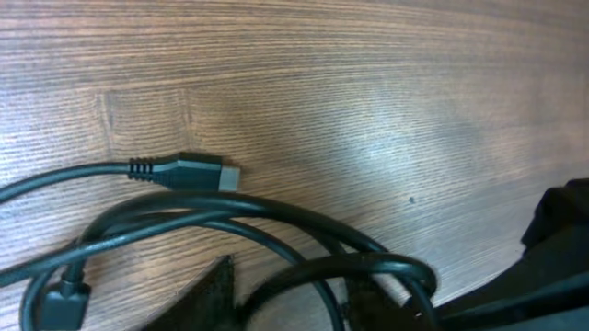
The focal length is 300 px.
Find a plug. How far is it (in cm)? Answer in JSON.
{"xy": [187, 170], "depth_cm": 14.6}
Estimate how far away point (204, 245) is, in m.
0.160
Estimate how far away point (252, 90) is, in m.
0.169
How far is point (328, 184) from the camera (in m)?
0.193
